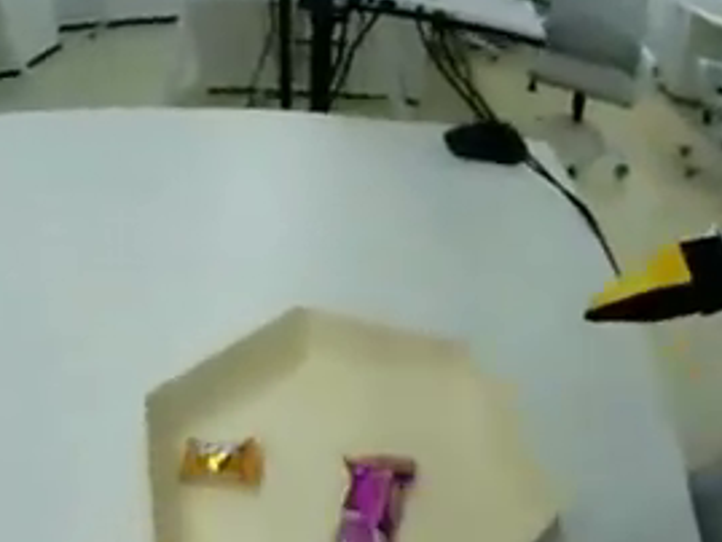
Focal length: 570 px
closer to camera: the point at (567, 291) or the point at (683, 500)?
point at (683, 500)
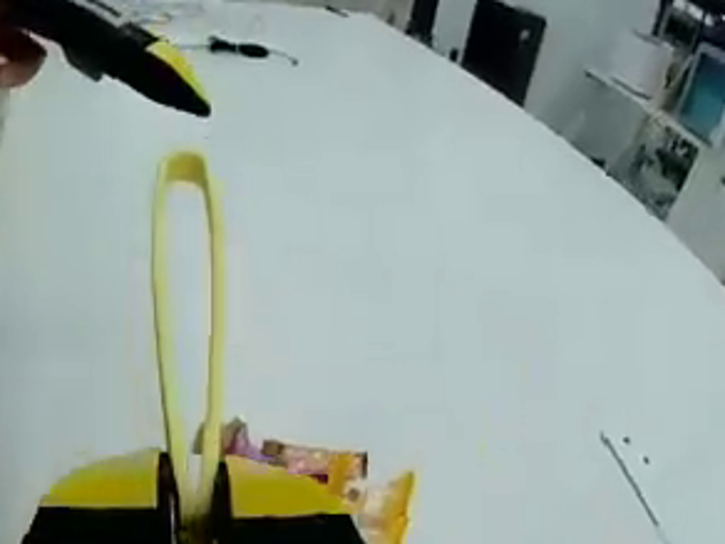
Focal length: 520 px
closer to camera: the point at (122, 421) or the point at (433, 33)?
point at (122, 421)
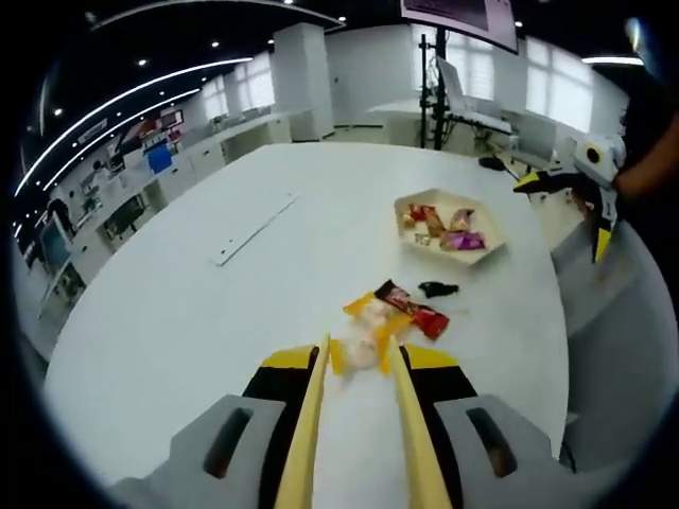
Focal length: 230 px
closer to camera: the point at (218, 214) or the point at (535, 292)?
point at (535, 292)
